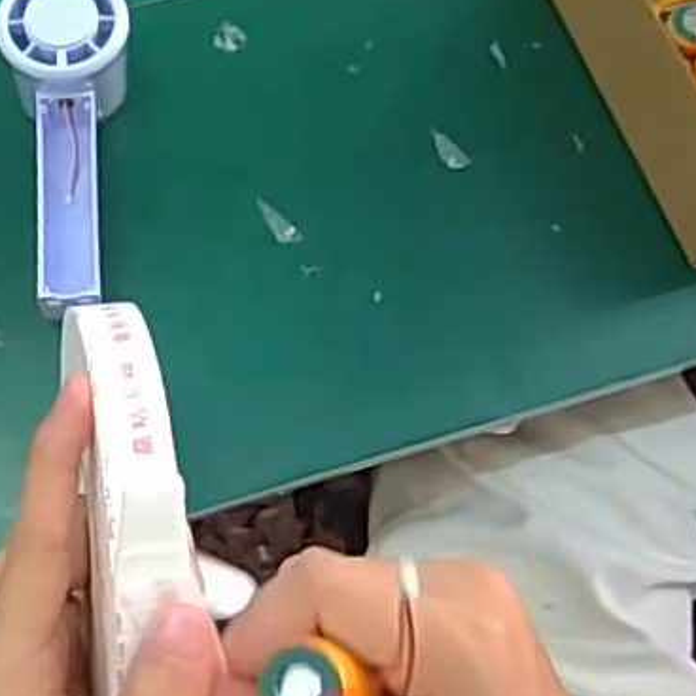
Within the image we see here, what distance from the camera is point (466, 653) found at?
0.842 feet

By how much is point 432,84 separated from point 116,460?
0.318 meters

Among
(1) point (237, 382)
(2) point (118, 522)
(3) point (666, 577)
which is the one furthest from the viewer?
(3) point (666, 577)

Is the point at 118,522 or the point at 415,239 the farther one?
the point at 415,239

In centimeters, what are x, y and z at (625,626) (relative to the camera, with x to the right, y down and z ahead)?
(13.2, 13.5, 57.2)

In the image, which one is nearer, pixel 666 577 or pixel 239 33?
pixel 239 33

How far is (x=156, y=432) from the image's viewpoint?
0.271 meters

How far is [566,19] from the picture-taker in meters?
0.536

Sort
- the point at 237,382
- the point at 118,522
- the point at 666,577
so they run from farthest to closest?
1. the point at 666,577
2. the point at 237,382
3. the point at 118,522

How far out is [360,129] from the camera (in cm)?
50.8

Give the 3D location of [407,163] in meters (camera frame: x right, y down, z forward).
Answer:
(0.027, -0.089, 0.507)

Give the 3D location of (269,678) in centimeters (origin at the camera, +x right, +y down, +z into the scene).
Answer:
(-1.9, 7.5, 25.2)

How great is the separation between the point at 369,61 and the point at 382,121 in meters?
0.033

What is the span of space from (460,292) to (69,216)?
180 millimetres

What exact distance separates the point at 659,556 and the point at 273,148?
298mm

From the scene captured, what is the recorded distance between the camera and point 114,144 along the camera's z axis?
1.607 feet

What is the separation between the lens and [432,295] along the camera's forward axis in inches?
19.34

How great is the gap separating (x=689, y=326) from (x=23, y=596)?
341mm

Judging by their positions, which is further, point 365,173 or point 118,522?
point 365,173

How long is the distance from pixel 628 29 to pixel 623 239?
0.096m

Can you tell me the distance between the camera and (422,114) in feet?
1.690

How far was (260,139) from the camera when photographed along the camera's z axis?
1.644 feet

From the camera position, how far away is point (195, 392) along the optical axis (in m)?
0.487
